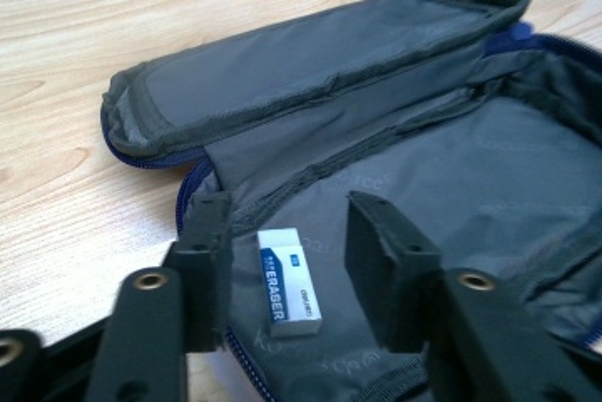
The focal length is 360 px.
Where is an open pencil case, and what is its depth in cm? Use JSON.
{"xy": [435, 158], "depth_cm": 18.3}
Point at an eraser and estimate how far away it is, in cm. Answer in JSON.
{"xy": [288, 282], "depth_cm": 13.7}
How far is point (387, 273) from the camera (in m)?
0.076
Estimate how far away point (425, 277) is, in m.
0.073
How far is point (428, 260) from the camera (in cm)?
7.2
